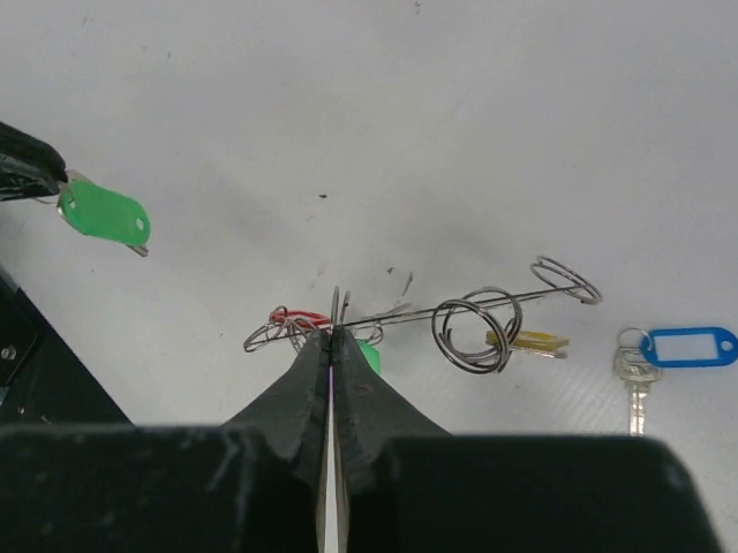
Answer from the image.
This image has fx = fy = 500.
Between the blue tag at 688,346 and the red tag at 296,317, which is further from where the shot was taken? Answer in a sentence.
Ranking the red tag at 296,317 and the blue tag at 688,346 by depth, the farther comes out as the red tag.
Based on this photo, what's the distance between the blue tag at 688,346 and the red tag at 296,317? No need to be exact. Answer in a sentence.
The blue tag at 688,346 and the red tag at 296,317 sit about 0.25 metres from each other.
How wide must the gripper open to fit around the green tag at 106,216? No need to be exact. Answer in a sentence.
The breadth of the green tag at 106,216 is about 0.02 metres.
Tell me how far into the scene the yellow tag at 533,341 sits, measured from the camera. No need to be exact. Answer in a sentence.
Relative to the camera, the yellow tag at 533,341 sits at a depth of 0.31 metres.
